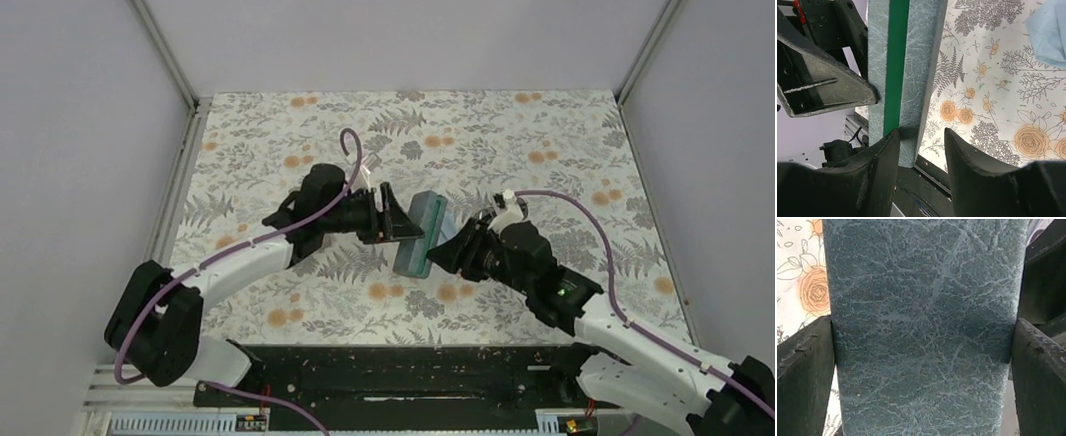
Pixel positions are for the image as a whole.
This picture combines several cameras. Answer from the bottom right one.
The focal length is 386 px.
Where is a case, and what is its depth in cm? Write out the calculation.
Pixel: (925, 254)
Edge pixels: (828, 275), (1021, 275)
Apparent size = 1021 - 828 = 193 px
Physical size ≈ 6.4 cm
Distance from the camera = focal length × physical size / apparent size = 386 × 6.4 / 193 = 12.8 cm
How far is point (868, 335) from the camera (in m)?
0.135
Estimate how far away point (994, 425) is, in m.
0.155
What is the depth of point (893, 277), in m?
0.127
